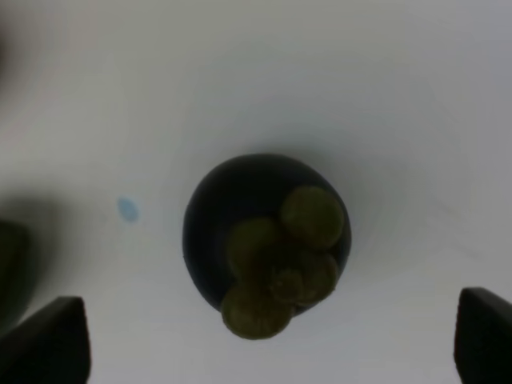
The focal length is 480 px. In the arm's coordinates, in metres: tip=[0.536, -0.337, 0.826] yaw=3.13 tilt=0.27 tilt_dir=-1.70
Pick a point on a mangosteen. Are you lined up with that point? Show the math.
Mangosteen: pixel (264, 241)
Going straight down, the gripper lands at: (266, 277)
Gap right in the picture ≈ 0.000 m
Gap up in the picture ≈ 0.011 m
Picture right, in the arm's axes = (cos(yaw), sin(yaw)) = (cos(3.13), sin(3.13)) = (-1.000, 0.012)
Picture up, in the arm's axes = (-sin(yaw), cos(yaw)) = (-0.012, -1.000)
Move = gap right × picture right + gap up × picture up = 0.000 × (-1.000, 0.012) + 0.011 × (-0.012, -1.000) = (0.000, -0.011) m
New position = tip + move = (0.536, -0.337) + (0.000, -0.011) = (0.536, -0.348) m
Length of the move = √(0.000² + (-0.011)²) = 0.011 m
Lined up (within 0.02 m)? 0.011 < 0.02, so yes
